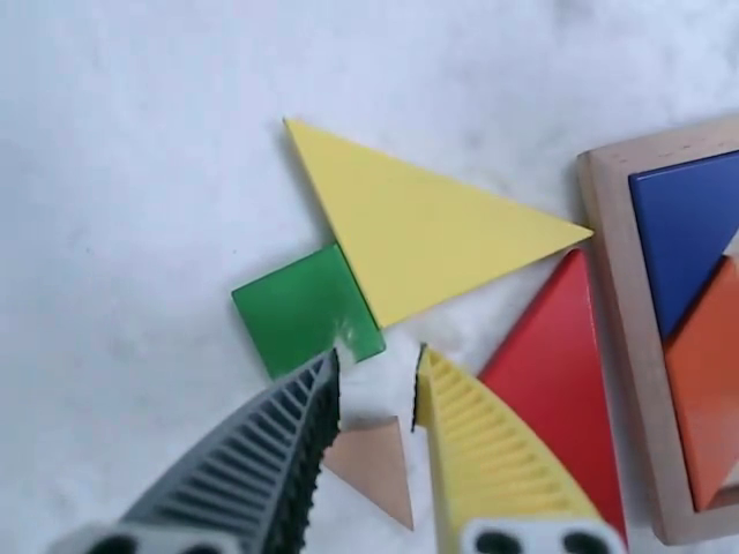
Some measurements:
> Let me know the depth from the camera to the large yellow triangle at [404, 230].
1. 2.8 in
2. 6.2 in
2. 6.2 in
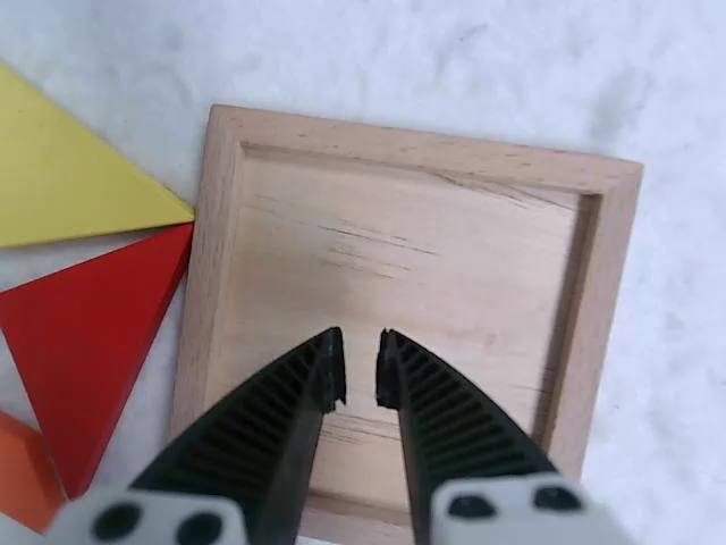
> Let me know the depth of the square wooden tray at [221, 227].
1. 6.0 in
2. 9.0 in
1. 6.0 in
